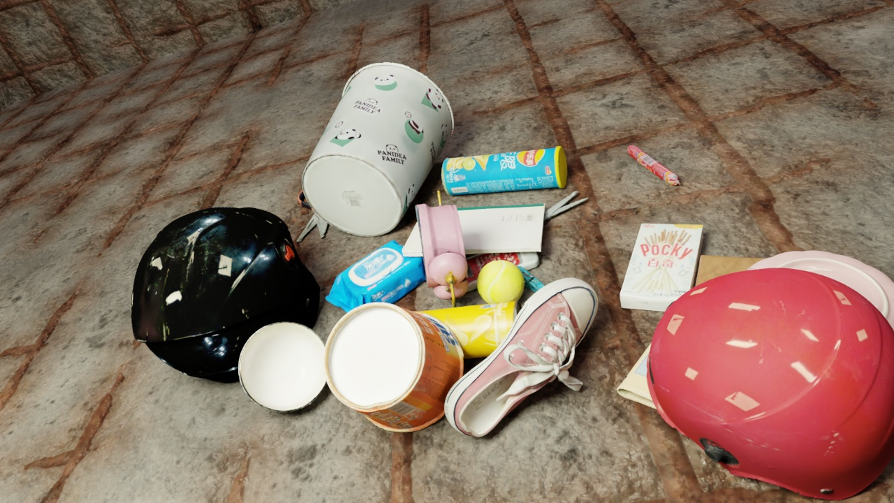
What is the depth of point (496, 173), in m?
1.09
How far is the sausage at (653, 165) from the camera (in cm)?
106.5
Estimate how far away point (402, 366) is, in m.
0.69
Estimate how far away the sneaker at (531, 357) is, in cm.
73.7
